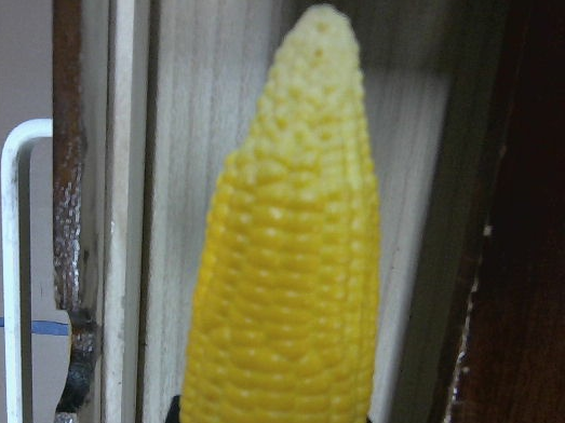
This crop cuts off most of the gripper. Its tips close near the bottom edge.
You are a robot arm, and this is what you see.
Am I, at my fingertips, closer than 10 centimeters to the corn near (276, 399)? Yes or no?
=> yes
